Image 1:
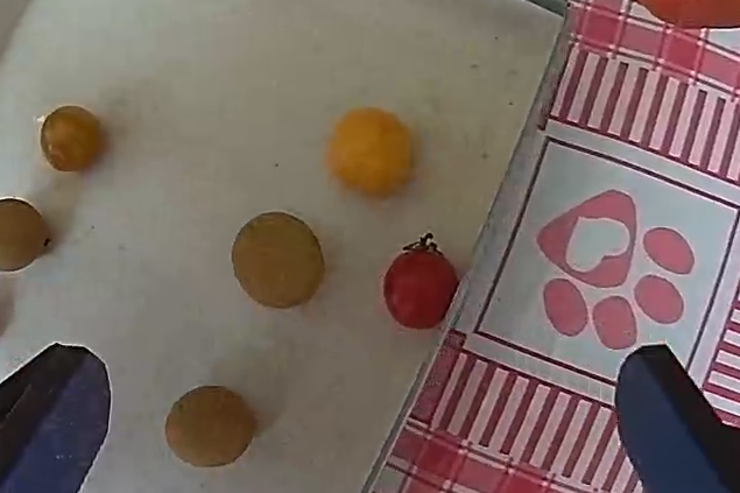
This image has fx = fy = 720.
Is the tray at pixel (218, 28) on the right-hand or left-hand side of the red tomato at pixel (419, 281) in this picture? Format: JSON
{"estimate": "left"}
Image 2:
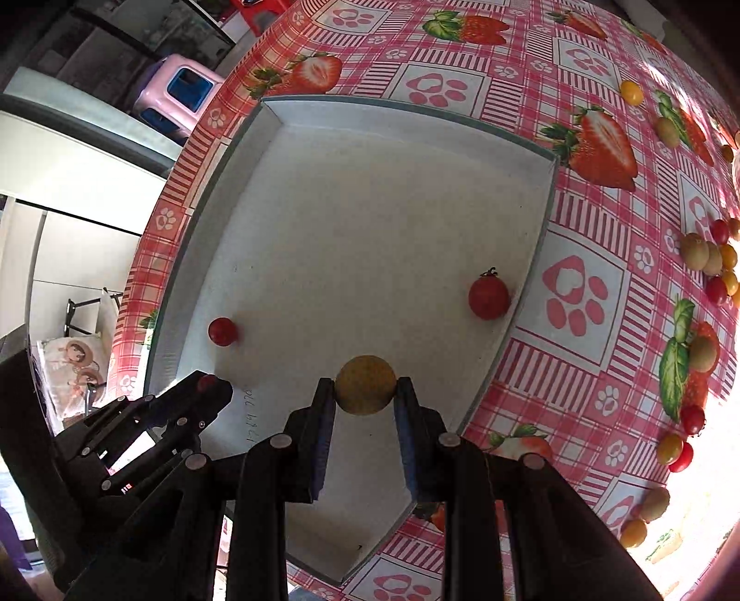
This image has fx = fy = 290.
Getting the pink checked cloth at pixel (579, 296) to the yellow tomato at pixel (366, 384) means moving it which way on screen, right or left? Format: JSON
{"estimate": "left"}
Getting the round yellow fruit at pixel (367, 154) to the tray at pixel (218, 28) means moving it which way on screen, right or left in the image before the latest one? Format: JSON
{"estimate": "left"}
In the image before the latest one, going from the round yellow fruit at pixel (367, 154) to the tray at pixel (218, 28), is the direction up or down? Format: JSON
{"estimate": "up"}
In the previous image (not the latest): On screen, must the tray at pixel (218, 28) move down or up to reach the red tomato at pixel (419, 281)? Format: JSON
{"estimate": "down"}
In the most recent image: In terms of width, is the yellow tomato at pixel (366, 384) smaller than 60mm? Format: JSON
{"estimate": true}
